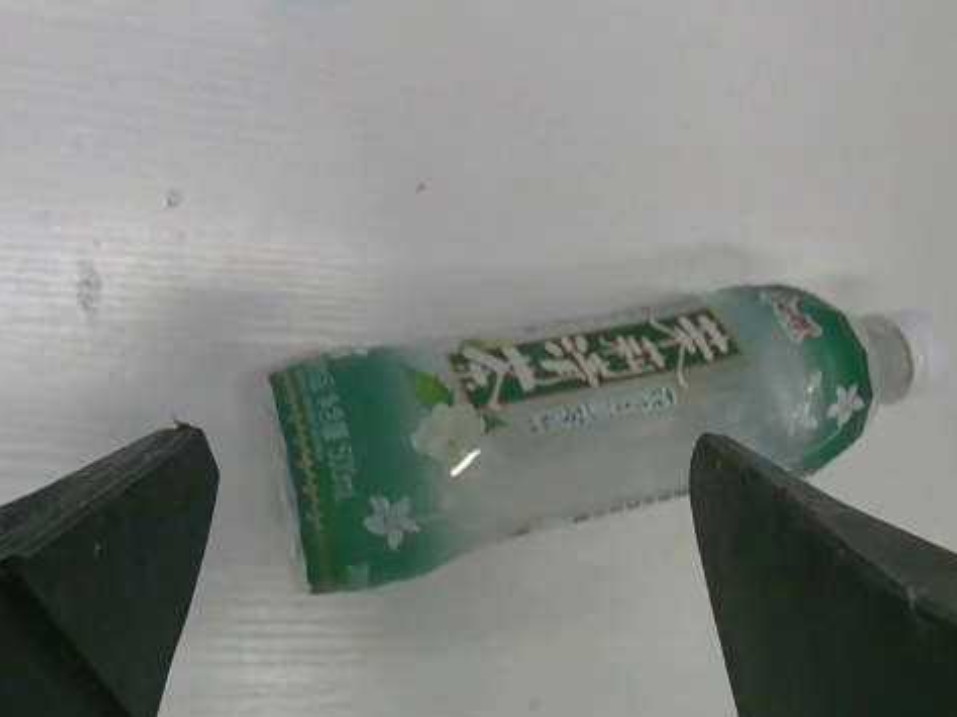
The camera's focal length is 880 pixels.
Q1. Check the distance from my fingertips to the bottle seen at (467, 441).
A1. 0.071 metres

